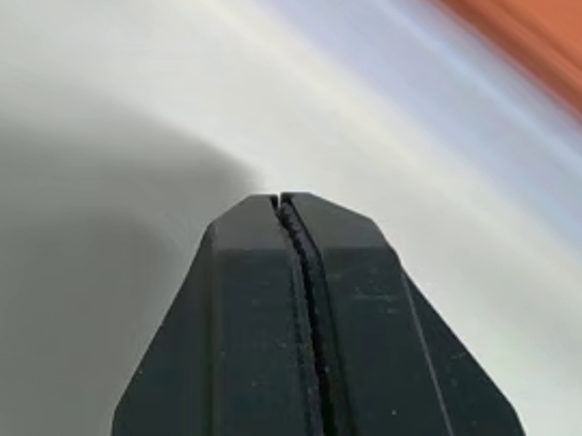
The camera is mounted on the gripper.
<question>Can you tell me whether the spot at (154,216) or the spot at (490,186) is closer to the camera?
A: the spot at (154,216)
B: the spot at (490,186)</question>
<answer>A: the spot at (154,216)</answer>
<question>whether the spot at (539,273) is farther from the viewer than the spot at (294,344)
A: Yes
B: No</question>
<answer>A: Yes</answer>
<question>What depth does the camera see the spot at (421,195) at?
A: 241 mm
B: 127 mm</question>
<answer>B: 127 mm</answer>
